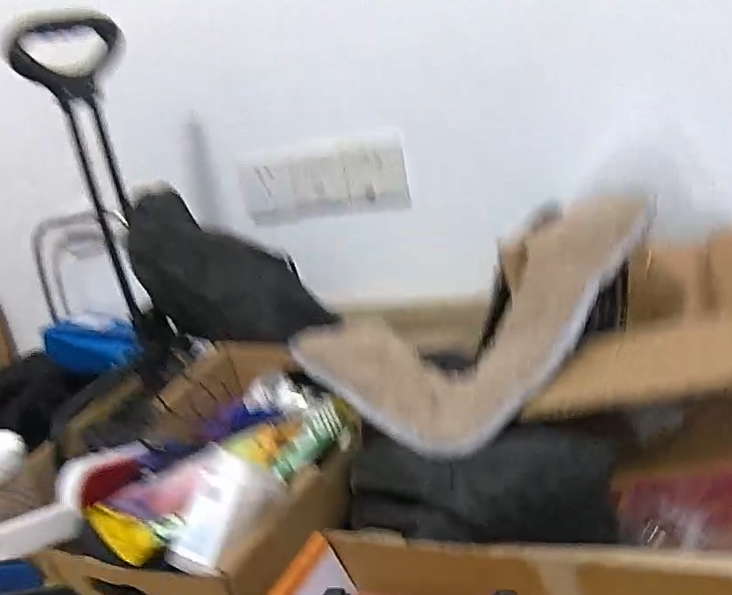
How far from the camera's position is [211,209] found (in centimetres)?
102.9

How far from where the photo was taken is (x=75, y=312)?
1.232m

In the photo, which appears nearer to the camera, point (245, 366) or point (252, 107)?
point (245, 366)

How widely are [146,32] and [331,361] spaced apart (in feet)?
2.317

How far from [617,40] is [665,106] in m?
0.099

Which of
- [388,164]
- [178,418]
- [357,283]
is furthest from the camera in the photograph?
[357,283]

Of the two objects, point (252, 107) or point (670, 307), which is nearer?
point (670, 307)

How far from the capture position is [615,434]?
483 mm

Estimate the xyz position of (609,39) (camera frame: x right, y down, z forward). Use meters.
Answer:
(0.282, -0.329, 0.722)

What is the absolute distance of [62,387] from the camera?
960 millimetres

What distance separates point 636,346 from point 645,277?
0.256 metres

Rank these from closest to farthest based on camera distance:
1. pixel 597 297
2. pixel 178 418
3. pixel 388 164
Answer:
pixel 597 297 → pixel 178 418 → pixel 388 164

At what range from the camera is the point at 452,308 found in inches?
34.45

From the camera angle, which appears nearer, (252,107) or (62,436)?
(62,436)

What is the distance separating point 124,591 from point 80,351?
71.7 centimetres

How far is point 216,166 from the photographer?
99.9cm

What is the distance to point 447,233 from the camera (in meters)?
0.900

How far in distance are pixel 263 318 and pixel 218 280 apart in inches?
2.98

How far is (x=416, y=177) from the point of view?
88.9cm

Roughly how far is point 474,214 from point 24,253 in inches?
35.93

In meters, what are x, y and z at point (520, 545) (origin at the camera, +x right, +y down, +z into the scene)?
(0.095, 0.150, 0.375)

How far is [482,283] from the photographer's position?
90.5 centimetres

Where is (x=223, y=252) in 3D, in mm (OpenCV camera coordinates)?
(-176, -60, 810)
